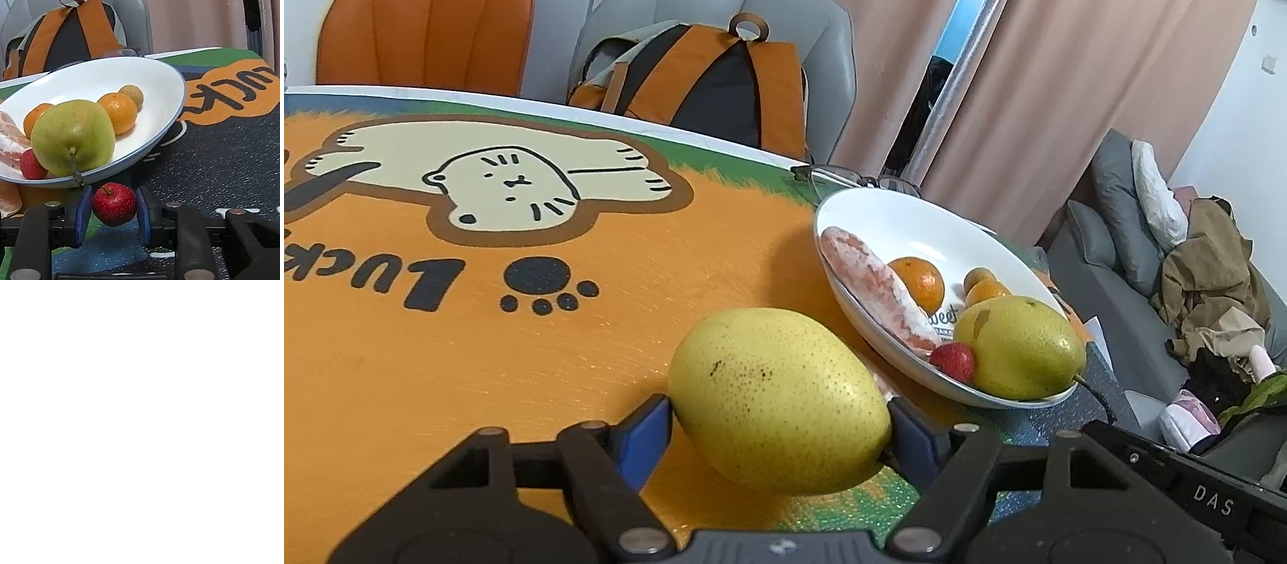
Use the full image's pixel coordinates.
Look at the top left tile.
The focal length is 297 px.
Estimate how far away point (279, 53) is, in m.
1.418
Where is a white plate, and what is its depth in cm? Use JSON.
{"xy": [156, 81], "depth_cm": 29.8}
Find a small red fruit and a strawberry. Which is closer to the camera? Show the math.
Small red fruit: pixel (114, 202), depth ≈ 12.6 cm
Strawberry: pixel (32, 165), depth ≈ 22.5 cm
Compare the depths: 12.6 < 22.5
Answer: small red fruit
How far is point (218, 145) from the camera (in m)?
0.239
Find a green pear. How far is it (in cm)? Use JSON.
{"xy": [73, 140], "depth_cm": 18.4}
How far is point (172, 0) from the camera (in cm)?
137.2
